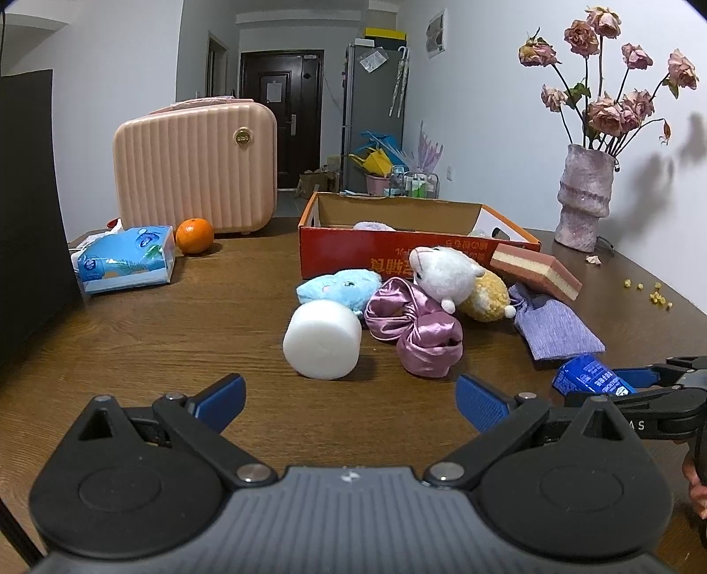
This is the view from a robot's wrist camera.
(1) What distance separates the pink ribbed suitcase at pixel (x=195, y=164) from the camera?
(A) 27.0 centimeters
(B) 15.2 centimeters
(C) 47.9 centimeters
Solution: C
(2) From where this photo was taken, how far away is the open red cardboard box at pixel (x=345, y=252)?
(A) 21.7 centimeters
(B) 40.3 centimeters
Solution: B
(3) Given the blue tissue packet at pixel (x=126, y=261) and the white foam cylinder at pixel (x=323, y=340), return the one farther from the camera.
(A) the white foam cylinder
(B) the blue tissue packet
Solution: B
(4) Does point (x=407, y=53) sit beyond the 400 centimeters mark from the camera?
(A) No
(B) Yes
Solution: A
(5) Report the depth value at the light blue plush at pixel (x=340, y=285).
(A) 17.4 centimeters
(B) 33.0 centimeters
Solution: B
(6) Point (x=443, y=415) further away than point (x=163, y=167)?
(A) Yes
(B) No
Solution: B
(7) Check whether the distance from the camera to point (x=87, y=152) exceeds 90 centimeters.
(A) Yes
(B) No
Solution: A
